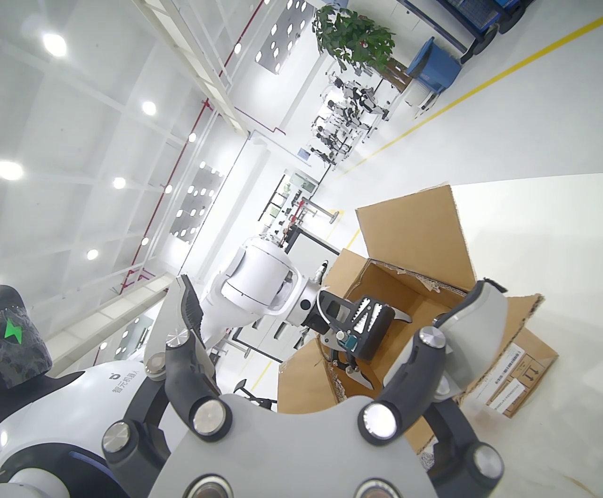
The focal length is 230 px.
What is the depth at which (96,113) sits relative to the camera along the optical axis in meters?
2.457

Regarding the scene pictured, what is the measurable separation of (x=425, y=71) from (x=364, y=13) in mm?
1237

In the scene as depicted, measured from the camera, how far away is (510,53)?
1.901 metres

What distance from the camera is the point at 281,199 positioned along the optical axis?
494.9 centimetres

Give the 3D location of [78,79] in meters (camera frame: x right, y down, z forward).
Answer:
(-2.408, -1.570, 2.097)

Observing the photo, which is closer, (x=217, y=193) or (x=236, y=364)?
(x=236, y=364)

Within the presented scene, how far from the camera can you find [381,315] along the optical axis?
240mm

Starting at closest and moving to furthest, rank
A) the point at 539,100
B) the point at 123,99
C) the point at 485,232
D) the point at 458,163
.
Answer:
the point at 485,232
the point at 539,100
the point at 458,163
the point at 123,99

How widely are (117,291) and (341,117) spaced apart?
5586 millimetres

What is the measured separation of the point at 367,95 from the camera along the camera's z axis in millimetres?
4257

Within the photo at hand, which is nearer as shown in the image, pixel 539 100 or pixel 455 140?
pixel 539 100

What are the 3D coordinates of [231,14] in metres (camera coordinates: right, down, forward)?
(-1.236, -3.338, 3.343)

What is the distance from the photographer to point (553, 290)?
31.4 centimetres

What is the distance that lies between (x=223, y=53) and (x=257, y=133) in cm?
146.8

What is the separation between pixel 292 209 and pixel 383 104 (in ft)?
8.519

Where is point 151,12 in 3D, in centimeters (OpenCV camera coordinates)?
(-177.9, -243.2, 230.4)

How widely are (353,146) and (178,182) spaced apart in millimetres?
3638

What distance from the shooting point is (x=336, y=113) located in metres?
4.618

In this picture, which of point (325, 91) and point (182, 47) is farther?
point (325, 91)

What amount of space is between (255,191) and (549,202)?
4916 mm

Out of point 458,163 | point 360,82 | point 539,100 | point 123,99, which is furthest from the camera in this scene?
point 360,82

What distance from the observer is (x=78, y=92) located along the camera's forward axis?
217.1cm

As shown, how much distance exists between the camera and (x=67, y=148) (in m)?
2.326
